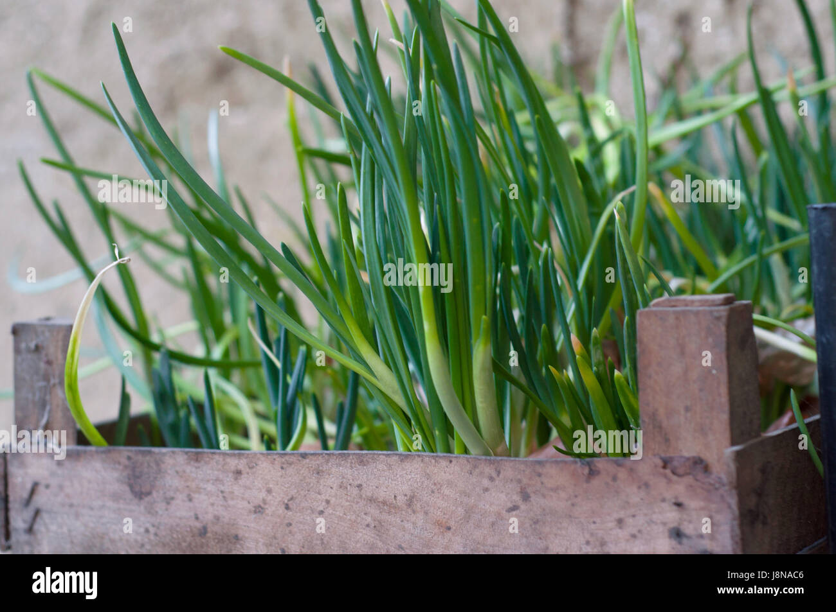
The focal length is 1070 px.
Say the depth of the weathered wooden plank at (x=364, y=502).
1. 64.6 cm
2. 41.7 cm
2. 41.7 cm
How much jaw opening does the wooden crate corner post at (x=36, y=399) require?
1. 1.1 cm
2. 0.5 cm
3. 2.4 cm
3. 2.4 cm
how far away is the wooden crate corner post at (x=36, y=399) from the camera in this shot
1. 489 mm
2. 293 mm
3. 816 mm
1. 489 mm
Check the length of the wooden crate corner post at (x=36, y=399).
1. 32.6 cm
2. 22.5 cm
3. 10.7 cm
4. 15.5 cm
3. 10.7 cm
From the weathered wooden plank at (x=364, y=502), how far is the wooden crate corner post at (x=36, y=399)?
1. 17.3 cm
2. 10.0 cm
1. 17.3 cm
